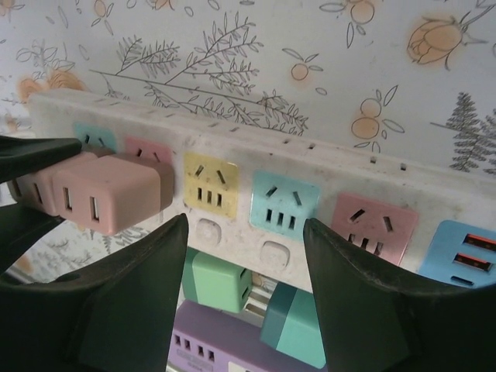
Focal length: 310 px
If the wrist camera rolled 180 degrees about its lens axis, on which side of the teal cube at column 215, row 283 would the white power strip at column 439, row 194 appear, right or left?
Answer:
left
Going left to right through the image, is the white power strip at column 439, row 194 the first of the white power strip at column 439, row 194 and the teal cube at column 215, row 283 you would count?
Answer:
no
